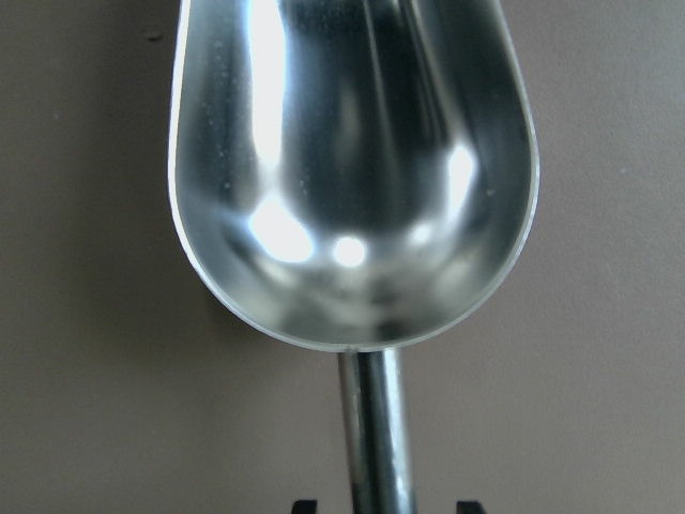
Tell me if the spot at 389,422 is farther away than the spot at 227,413.
A) No B) Yes
A

What is the distance between the spot at 74,81 and the spot at 456,247, measured point to point?
A) 8.9 centimeters B) 21.6 centimeters C) 13.9 centimeters D) 33.6 centimeters
C

Could you tell me how far apart the spot at 134,148 and the spot at 227,413 really are?
A) 10.2 centimeters B) 5.5 centimeters
A

In this image, is the spot at 376,222 over 30 centimeters away from the camera?
A) No B) Yes
A

Going by depth from the camera, is the spot at 134,148 the nearer one relative to the spot at 456,247?
A) Yes B) No
B

I'd like the distance from the camera to the spot at 128,29.
A) 16.5 centimeters B) 2.4 centimeters C) 4.6 centimeters D) 8.7 centimeters
A

What depth would a depth sensor at the camera report for the spot at 74,81?
A) 16.8 centimeters B) 9.2 centimeters
A

